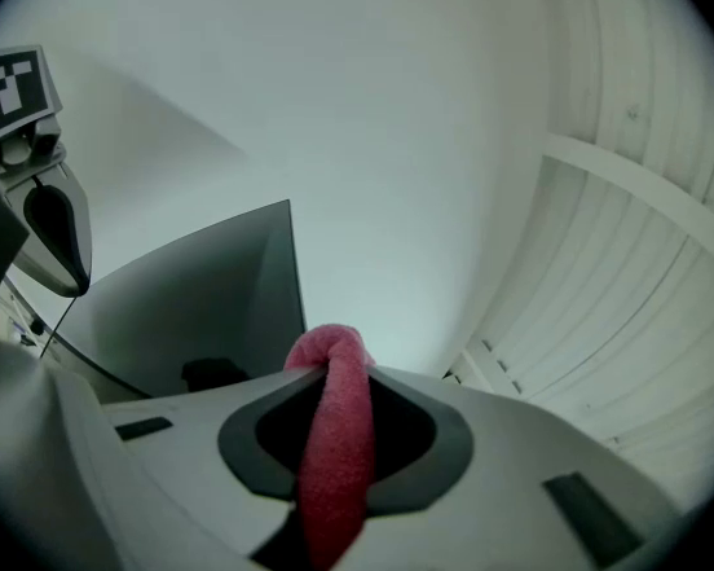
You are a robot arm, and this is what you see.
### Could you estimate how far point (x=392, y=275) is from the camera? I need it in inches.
30.5 in.

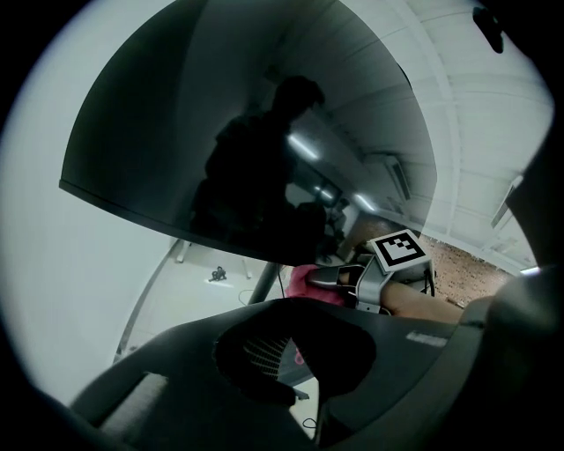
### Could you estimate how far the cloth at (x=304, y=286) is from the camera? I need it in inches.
8.7 in.

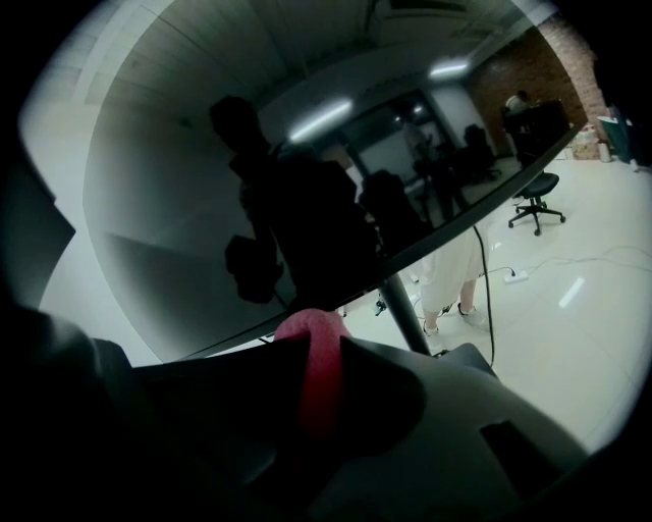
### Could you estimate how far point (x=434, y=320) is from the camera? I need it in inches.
31.6 in.

